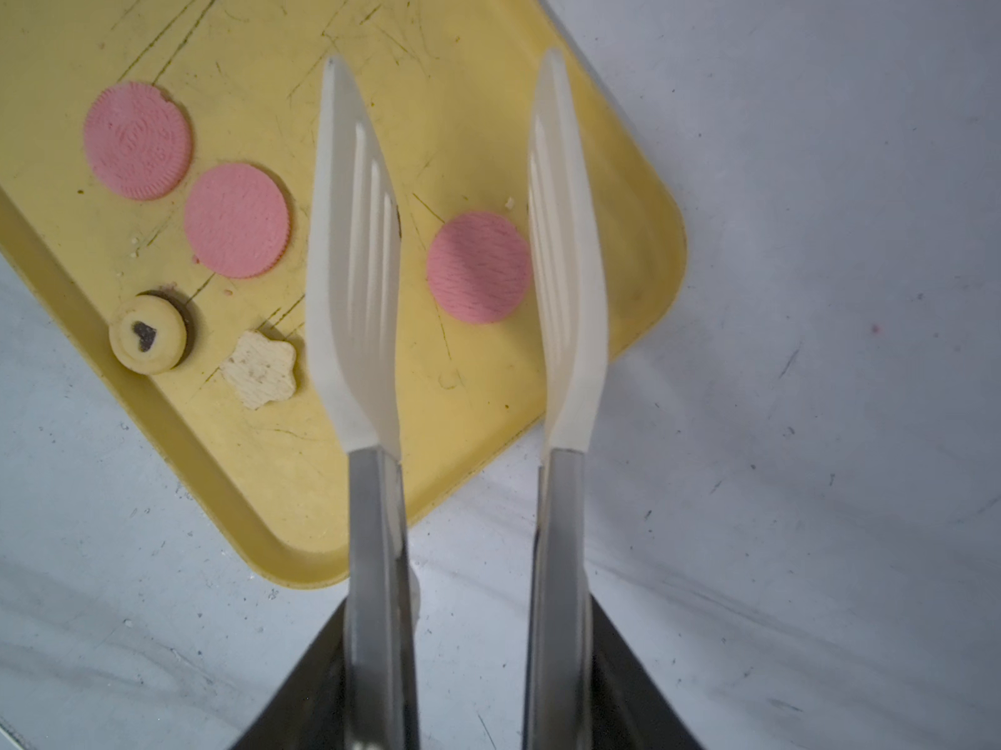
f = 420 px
Teleop here, how wide is the pink cookie at column 136, row 129 so I can set the jaws, in cm? A rough figure will do. Say it as you would aloud. -> Five centimetres.
